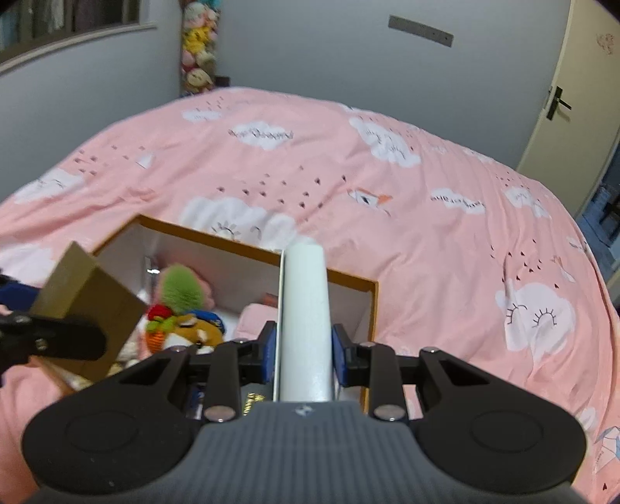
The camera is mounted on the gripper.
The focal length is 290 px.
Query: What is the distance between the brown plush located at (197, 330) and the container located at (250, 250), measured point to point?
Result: Just about 9.9 cm.
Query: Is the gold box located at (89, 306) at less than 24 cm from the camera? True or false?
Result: true
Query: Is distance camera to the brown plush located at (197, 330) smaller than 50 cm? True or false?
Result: true
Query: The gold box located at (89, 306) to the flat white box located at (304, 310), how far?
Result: That's roughly 11.0 cm.
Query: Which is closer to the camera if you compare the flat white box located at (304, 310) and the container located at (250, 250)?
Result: The flat white box, it seems.
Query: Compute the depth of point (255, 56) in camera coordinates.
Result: That's 169.9 cm.
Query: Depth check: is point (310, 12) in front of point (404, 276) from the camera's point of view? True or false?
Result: false
